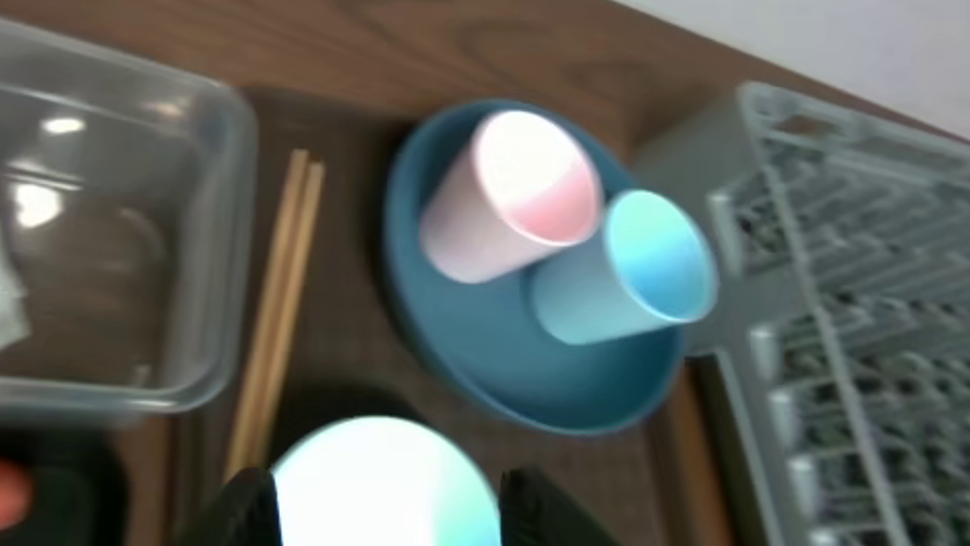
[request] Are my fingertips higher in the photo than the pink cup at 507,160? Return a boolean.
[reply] False.
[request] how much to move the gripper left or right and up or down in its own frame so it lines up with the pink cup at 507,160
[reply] Move 6.3 cm to the right and 3.9 cm down.
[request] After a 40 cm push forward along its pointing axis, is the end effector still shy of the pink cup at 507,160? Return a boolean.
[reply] false
